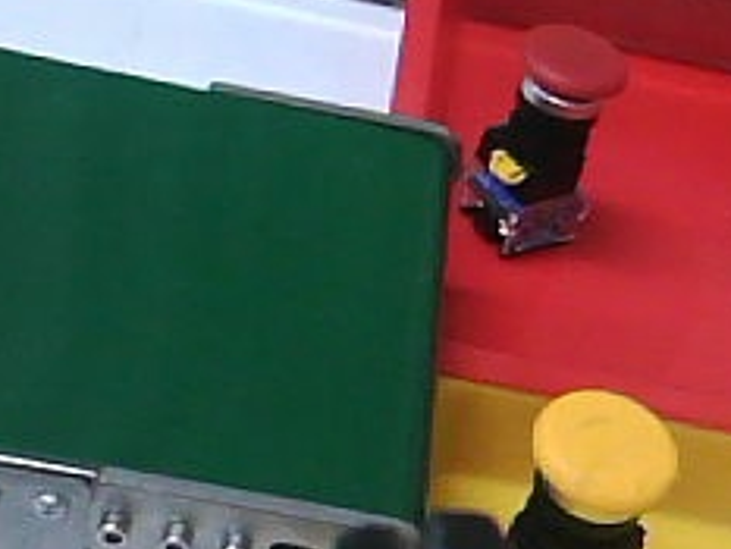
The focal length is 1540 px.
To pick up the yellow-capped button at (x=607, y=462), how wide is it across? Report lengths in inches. 1.4
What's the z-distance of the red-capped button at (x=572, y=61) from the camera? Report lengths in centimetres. 50.5
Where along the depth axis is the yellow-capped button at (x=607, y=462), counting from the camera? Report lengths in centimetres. 38.1
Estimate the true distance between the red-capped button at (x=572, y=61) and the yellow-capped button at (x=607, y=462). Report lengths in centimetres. 16.7
